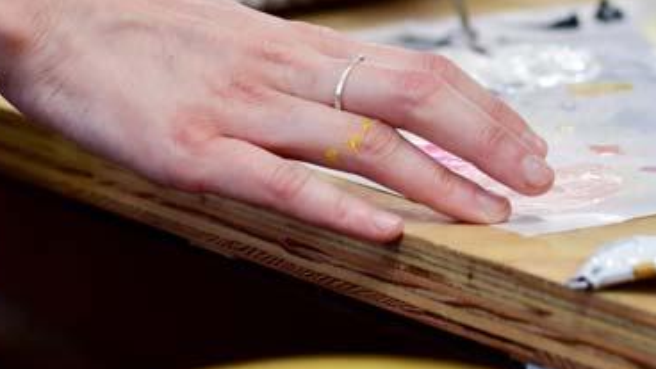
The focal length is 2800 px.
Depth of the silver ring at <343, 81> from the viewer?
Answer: 86.0 centimeters
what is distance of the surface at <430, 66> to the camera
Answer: 86.1 centimeters
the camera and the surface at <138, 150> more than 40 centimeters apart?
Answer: yes
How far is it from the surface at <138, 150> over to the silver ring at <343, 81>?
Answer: 6.6 centimeters
